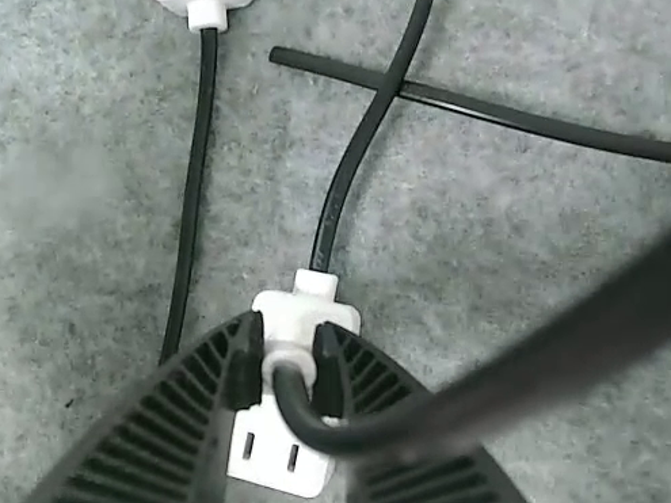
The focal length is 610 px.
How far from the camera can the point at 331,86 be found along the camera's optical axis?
18.0 cm

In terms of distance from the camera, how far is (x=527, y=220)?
0.550 ft

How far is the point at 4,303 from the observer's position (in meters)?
0.21

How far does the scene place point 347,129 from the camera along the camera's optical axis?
0.18 metres

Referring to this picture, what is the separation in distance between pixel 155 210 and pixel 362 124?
0.07 m

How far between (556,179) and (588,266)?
0.02 meters

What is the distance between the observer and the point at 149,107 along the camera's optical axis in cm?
19.4

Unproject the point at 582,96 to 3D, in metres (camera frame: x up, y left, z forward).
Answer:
(0.041, -0.065, 0.165)

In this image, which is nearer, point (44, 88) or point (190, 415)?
point (190, 415)

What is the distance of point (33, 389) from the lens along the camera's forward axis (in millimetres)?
201

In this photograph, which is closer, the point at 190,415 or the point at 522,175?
the point at 190,415

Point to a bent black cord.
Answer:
[298,406]

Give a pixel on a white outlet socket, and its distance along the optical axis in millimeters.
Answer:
(279, 458), 151 millimeters

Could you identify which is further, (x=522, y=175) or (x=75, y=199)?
(x=75, y=199)

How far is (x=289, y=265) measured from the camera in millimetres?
182

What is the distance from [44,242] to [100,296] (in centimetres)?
3.0

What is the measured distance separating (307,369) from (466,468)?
0.04 m

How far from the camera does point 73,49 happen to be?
0.20 meters

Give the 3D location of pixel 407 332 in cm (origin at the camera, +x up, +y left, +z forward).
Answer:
(-2.3, -2.0, 17.4)
